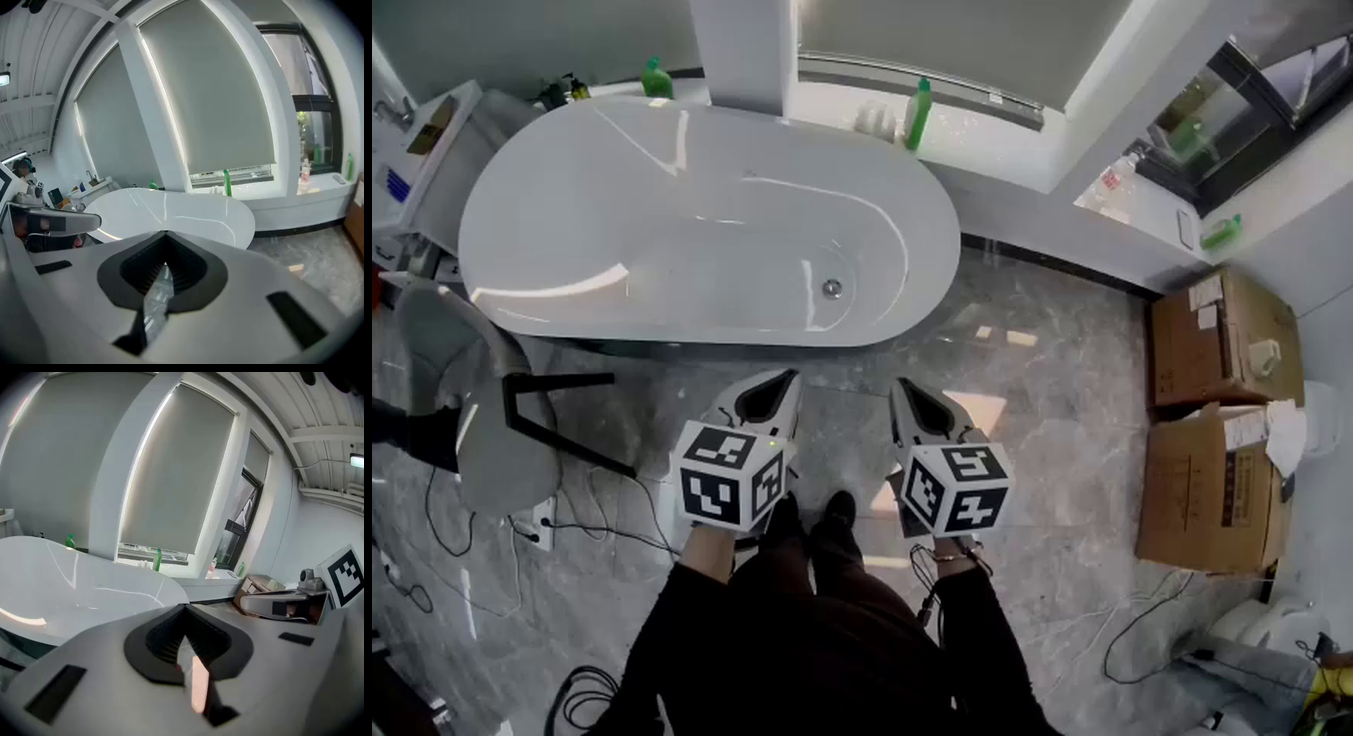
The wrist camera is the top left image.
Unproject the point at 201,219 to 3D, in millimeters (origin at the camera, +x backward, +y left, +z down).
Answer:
(-881, -162, 318)

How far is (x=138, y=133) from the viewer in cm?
106.1

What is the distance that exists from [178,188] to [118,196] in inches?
25.90

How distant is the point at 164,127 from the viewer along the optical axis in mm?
787

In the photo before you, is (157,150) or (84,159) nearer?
(157,150)

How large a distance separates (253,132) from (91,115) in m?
2.154

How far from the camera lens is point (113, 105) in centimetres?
100.8

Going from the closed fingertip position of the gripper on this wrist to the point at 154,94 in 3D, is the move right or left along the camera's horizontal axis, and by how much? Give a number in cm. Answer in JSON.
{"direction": "left", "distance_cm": 17.3}

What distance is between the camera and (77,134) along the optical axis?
4.235ft

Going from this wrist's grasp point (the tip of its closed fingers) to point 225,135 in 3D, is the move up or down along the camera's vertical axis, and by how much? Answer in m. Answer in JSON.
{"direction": "up", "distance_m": 0.420}

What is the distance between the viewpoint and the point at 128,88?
87.5cm

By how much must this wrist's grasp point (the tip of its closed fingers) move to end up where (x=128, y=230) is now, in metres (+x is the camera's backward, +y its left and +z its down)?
(-0.817, 0.494, 0.437)

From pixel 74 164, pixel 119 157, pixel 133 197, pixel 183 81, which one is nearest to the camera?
pixel 183 81

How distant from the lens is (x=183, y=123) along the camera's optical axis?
0.881 m

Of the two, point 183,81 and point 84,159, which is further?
point 84,159

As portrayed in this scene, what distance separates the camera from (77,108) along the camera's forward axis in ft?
4.019

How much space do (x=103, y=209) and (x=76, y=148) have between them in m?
1.543

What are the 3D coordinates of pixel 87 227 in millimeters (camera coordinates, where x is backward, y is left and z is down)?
(-111, 131, 66)

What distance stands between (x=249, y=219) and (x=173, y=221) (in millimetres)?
661

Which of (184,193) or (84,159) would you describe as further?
(84,159)

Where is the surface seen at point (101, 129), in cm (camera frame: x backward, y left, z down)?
(-121.4, 115.3, -78.2)

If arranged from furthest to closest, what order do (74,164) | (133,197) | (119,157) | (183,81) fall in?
(74,164), (119,157), (133,197), (183,81)

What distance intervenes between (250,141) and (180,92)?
698 mm

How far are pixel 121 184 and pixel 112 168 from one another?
0.941 feet

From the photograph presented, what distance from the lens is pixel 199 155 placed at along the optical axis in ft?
3.114

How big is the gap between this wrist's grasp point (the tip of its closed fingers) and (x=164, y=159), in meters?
0.846

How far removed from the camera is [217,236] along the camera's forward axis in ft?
2.561
